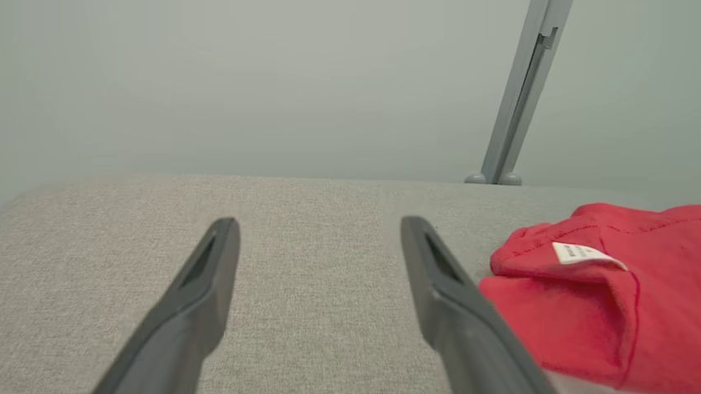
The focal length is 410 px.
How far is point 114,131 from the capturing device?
687mm

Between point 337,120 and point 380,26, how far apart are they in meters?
0.17

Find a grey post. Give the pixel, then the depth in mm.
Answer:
[533, 50], 679 mm

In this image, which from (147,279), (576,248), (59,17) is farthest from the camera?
(59,17)

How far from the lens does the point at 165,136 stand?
701 mm

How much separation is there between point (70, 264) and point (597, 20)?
78.7 cm

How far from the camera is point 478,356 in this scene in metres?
0.07

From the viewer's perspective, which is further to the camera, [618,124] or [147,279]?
[618,124]

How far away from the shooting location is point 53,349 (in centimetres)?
22.2

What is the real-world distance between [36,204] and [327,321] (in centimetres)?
31.7

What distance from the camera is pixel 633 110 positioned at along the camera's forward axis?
74.3 centimetres

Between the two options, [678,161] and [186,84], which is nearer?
[186,84]

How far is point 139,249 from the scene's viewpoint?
0.30m

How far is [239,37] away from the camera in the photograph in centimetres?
62.9

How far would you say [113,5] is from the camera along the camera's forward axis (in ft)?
1.93

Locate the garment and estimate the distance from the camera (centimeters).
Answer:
[662, 298], 18.5 centimeters

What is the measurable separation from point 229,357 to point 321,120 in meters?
0.53

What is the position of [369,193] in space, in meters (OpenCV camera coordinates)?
(0.019, -0.004, 0.413)

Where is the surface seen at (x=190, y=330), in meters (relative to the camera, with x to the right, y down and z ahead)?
(-0.029, 0.024, 0.072)
